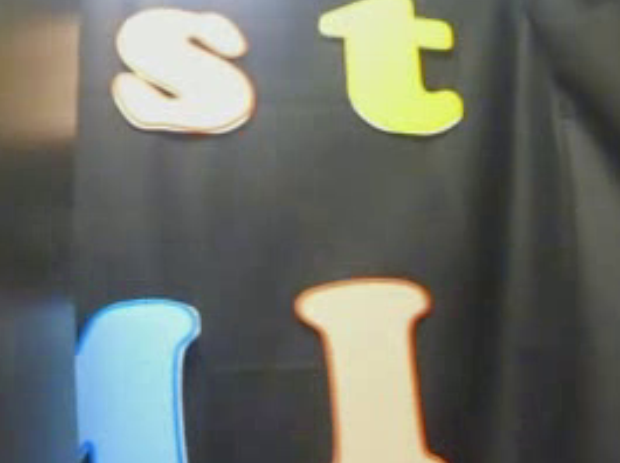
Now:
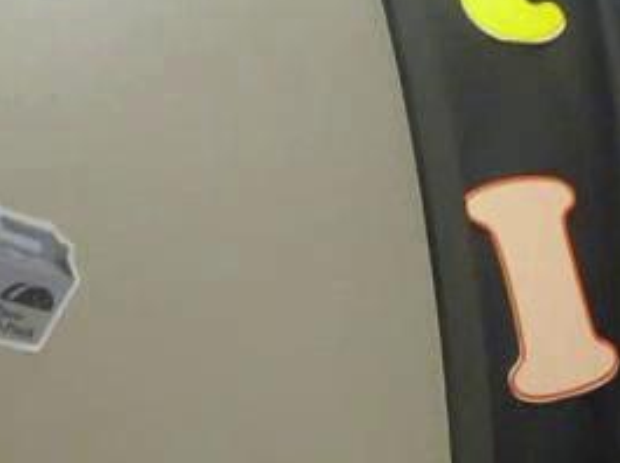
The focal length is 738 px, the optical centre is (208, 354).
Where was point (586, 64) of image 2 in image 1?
[481, 158]
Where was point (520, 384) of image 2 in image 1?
out of view
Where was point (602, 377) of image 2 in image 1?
out of view
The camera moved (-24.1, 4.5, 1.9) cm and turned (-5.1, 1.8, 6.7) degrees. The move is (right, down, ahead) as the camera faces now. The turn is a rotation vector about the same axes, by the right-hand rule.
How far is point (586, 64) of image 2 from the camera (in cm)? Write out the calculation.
In image 1: (481, 158)
Lens distortion: too large to triangulate
Depth ≈ 88.1 cm
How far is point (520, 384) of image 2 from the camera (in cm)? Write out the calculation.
In image 1: out of view, so can't triangulate
Depth ≈ 81.4 cm
